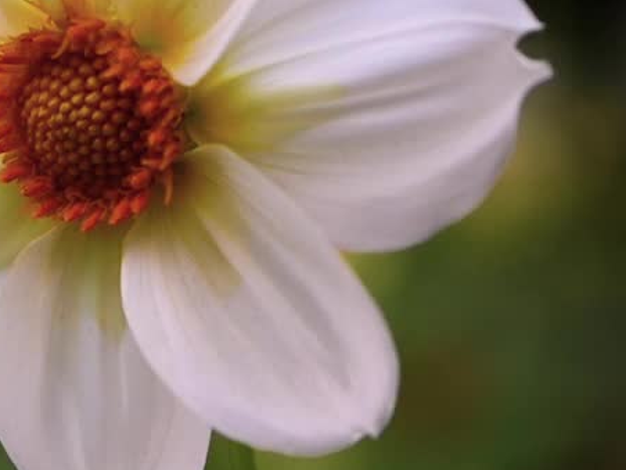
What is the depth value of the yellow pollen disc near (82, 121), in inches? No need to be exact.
9 inches.
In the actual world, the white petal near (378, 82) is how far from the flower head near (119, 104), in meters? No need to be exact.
0.04 meters.
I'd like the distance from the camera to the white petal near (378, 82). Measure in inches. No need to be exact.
8 inches.
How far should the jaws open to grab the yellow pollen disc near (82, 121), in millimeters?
20 millimeters.
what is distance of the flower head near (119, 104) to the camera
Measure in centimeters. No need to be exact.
23 centimeters.
